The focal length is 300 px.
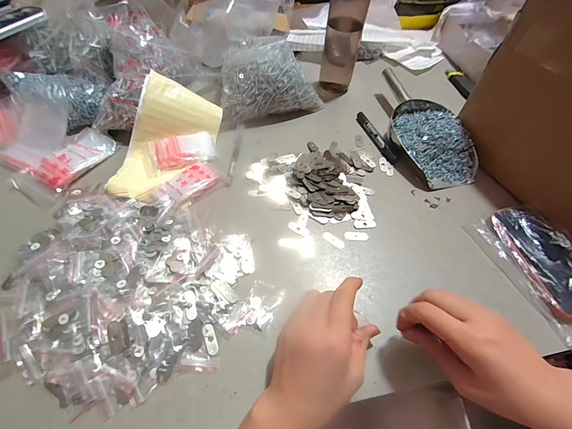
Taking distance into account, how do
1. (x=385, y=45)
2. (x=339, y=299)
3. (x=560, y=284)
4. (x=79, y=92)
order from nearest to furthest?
(x=339, y=299), (x=560, y=284), (x=79, y=92), (x=385, y=45)

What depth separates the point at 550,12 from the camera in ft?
1.202

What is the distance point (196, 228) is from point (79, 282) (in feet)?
0.467

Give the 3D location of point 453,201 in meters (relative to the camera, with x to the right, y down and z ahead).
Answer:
(0.262, -0.021, 0.473)

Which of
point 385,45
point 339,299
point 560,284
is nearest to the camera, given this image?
point 339,299

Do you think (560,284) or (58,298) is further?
(560,284)

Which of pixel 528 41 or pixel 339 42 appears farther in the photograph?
pixel 339 42

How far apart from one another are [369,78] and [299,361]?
2.108ft

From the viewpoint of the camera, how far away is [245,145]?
50.8 cm

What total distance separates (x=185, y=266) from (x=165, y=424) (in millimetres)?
157

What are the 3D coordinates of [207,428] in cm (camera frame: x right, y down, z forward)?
(-7.4, 20.3, 28.5)

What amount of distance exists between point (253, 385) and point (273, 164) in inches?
12.37

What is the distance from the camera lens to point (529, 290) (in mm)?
383

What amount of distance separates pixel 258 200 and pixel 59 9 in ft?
1.490

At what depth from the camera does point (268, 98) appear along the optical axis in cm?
52.8

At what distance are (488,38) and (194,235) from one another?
786 millimetres

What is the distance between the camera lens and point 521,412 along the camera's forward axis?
237 mm

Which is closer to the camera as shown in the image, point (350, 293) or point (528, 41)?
point (350, 293)

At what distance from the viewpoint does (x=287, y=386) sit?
0.887 feet

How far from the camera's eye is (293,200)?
453 millimetres

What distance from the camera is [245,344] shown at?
334mm

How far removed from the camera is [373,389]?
1.018 ft

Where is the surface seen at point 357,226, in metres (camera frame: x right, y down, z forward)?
(0.104, 0.018, 0.438)
